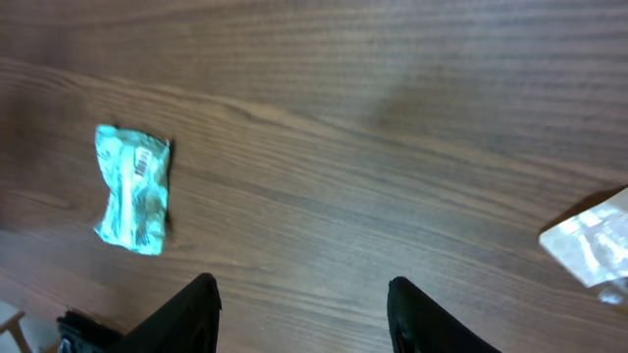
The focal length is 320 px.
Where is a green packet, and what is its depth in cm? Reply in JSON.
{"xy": [133, 155], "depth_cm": 29.1}
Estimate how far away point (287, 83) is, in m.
0.244
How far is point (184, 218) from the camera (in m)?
0.332
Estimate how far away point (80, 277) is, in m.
0.443
